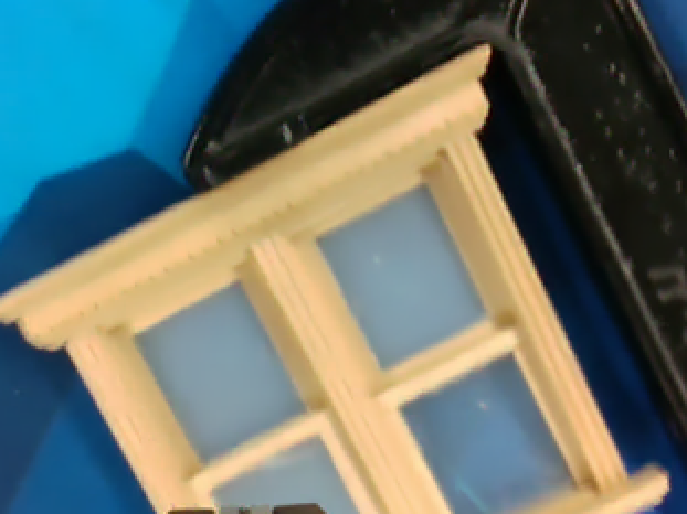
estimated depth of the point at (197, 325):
12.1 inches
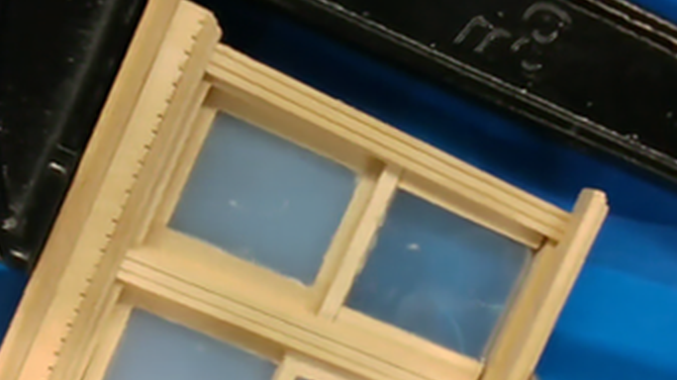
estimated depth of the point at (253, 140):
10.8 inches
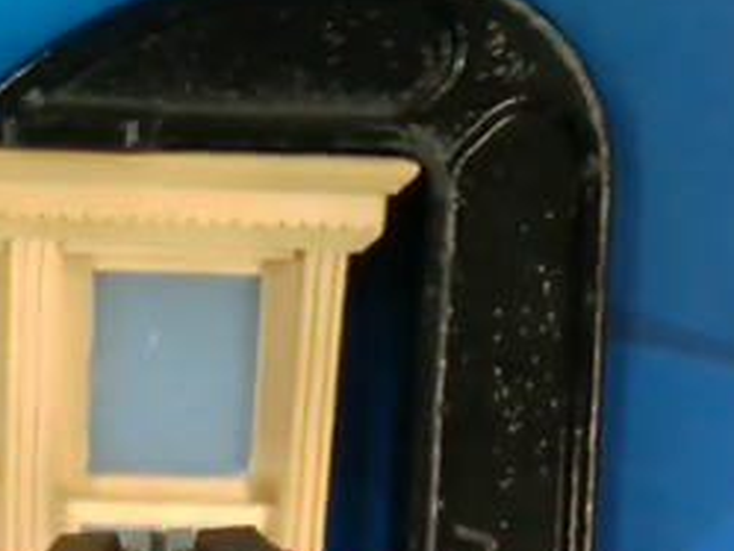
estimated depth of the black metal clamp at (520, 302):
12.0 inches
